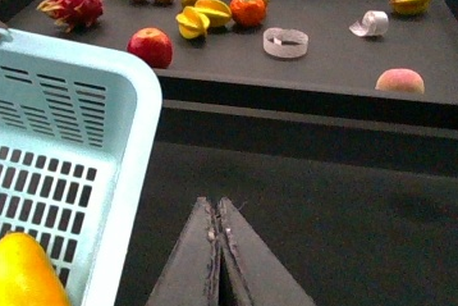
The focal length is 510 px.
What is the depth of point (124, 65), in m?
0.38
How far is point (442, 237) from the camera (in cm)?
66.3
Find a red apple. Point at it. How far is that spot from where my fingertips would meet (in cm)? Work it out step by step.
Where the fingertips would meet: at (198, 210), depth ≈ 10.0 cm
Red apple: at (149, 44), depth ≈ 105.6 cm
Ahead = object depth - fingertip depth = 105.6 - 10.0 = 95.6 cm
Right of the fingertips ≈ -2.8 cm
Down from the fingertips ≈ -13.0 cm
Total distance = √(ahead² + right² + down²) = √(95.6² + (-2.8)² + (-13.0)²) = 96.5 cm
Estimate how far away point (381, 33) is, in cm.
118.2
